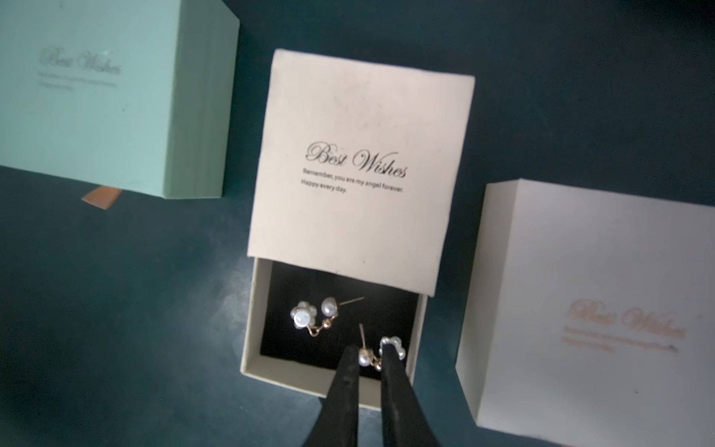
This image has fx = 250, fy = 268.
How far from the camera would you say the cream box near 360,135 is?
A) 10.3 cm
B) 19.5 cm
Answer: A)
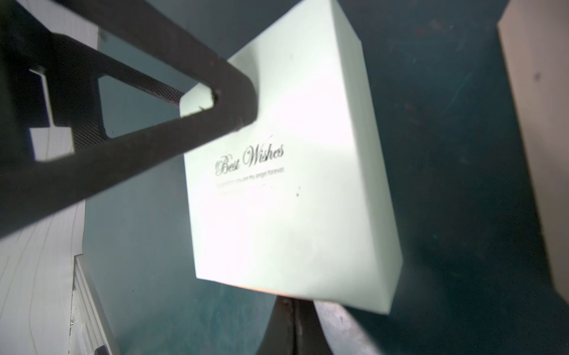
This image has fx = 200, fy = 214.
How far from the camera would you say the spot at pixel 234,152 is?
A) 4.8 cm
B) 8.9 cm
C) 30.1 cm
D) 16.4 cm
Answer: B)
